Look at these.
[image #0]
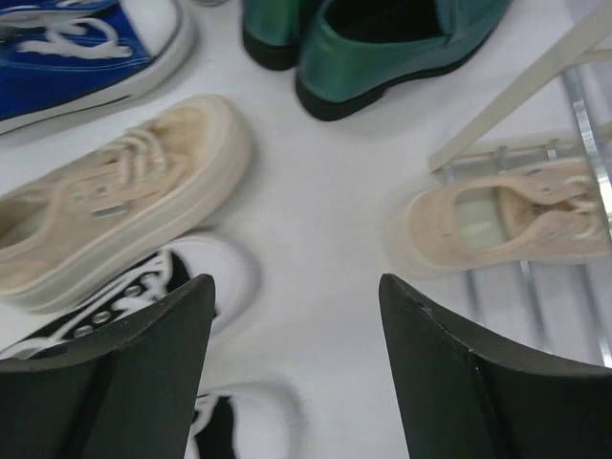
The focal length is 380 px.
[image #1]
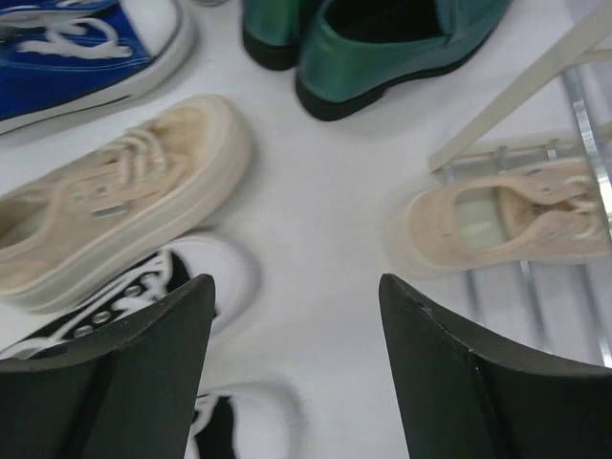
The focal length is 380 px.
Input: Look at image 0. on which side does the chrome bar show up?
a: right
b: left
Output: a
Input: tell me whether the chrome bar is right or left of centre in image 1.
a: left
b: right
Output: b
